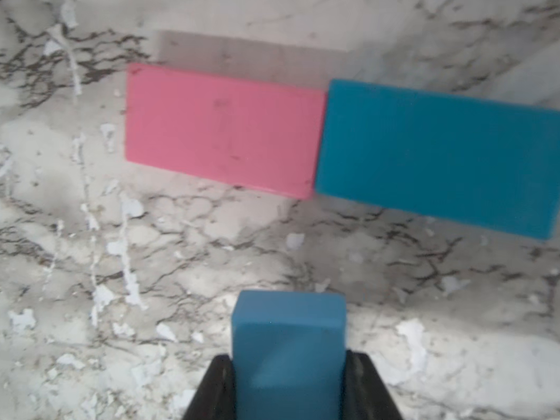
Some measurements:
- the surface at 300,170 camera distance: 98mm
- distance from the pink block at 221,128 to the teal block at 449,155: 61mm
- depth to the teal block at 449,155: 88mm
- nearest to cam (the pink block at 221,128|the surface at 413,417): the pink block at 221,128
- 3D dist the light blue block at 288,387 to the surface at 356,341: 38mm
